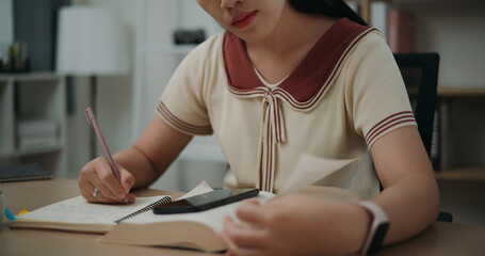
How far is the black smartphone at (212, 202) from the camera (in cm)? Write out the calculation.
Edge pixels: (158, 214), (253, 188)
Actual size across the view ≈ 14.9 cm
Size in the image = √((253 − 158)² + (214 − 188)²) = 98 px
Focal length ≈ 520 px
Distance = focal length × actual size ÷ size in the image = 520 × 14.9 ÷ 98 = 79.1 cm
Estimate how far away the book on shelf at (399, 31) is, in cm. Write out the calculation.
Edge pixels: (399, 10), (399, 53)
Actual size across the view ≈ 19.5 cm
Size in the image = 53 − 10 = 43 px
Distance = focal length × actual size ÷ size in the image = 520 × 19.5 ÷ 43 = 235.8 cm
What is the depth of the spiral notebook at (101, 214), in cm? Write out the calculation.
Edge pixels: (10, 224), (171, 199)
Actual size across the view ≈ 27.5 cm
Size in the image = √((171 − 10)² + (224 − 199)²) = 163 px
Distance = focal length × actual size ÷ size in the image = 520 × 27.5 ÷ 163 = 87.7 cm
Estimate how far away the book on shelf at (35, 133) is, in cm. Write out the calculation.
Edge pixels: (17, 133), (59, 133)
Actual size across the view ≈ 23.5 cm
Size in the image = 59 − 17 = 42 px
Distance = focal length × actual size ÷ size in the image = 520 × 23.5 ÷ 42 = 291.0 cm
